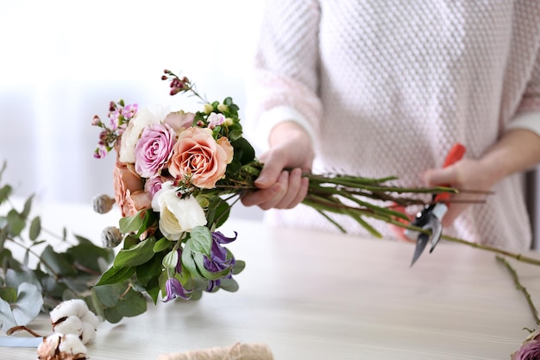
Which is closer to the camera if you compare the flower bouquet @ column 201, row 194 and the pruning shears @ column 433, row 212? the flower bouquet
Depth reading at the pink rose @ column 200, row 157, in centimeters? 103 cm
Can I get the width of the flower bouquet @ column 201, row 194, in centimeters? 24 cm
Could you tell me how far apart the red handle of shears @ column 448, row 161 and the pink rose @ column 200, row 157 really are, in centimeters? 58 cm
